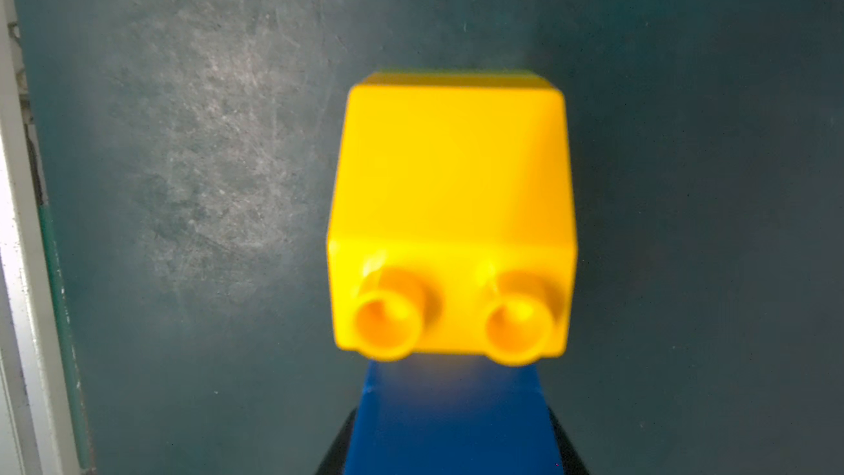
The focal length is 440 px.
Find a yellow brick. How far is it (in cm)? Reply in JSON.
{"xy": [452, 216], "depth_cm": 7.5}
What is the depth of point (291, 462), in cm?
21.8
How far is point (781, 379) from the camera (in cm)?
20.9
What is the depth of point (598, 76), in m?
0.17
